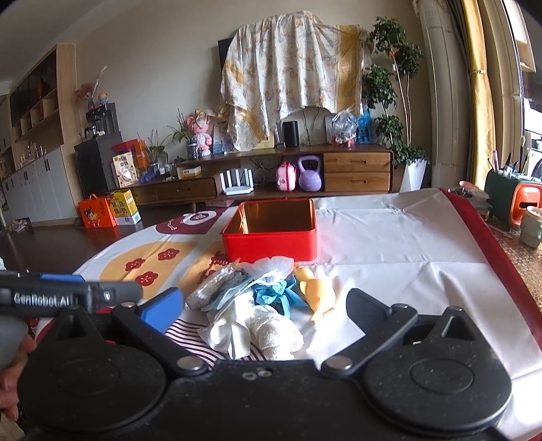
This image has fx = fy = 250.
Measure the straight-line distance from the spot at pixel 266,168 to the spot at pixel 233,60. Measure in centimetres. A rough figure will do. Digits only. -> 98
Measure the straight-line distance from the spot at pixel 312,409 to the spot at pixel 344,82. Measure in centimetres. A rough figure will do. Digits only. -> 208
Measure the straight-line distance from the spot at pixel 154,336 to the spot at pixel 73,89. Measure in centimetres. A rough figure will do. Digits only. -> 345
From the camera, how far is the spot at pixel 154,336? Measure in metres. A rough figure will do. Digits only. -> 0.07
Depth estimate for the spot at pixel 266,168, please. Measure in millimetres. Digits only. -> 2152
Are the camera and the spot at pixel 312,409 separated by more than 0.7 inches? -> Yes
